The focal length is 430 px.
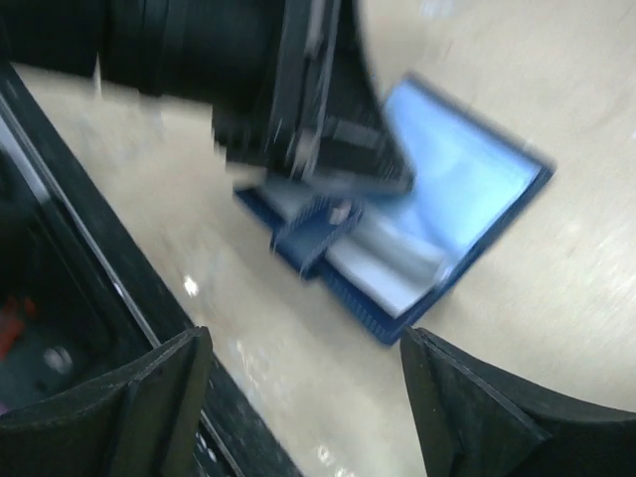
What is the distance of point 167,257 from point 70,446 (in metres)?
0.233

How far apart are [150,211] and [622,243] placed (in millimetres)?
284

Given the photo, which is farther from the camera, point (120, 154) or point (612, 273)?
point (120, 154)

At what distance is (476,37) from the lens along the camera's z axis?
270mm

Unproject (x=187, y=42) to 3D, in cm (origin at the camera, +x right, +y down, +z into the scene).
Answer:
(-4.6, -6.9, 15.0)

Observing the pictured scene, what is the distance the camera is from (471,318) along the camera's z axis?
0.759 feet

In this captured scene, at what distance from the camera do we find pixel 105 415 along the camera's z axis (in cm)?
7.3

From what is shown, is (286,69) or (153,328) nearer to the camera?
(286,69)

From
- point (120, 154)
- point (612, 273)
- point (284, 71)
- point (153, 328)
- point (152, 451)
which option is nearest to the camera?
point (152, 451)

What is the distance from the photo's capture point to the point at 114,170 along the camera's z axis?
31.3 centimetres

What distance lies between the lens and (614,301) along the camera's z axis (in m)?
0.217

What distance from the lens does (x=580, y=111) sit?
9.60 inches

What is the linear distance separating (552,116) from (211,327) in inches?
9.30

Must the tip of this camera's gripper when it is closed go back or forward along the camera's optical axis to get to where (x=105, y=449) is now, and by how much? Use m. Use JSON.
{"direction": "back", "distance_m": 0.073}

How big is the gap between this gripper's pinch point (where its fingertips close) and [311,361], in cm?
10.6

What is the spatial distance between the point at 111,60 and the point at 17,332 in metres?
0.229

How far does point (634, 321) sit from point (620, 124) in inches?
4.20

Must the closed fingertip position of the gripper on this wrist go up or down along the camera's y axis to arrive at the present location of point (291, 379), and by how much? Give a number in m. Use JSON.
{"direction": "down", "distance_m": 0.043}

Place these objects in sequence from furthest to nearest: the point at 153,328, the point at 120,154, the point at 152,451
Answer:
the point at 120,154 → the point at 153,328 → the point at 152,451

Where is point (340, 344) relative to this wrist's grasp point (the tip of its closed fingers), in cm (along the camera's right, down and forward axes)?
(1.7, 2.3, 9.9)

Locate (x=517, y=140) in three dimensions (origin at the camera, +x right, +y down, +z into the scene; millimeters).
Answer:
(114, -56, 248)

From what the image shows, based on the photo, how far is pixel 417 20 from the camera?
283mm

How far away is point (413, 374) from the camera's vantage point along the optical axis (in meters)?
0.138

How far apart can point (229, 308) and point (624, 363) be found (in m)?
0.213

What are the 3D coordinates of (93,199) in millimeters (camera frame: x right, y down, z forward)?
(-164, -29, 312)

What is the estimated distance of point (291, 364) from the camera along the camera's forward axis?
0.248 m
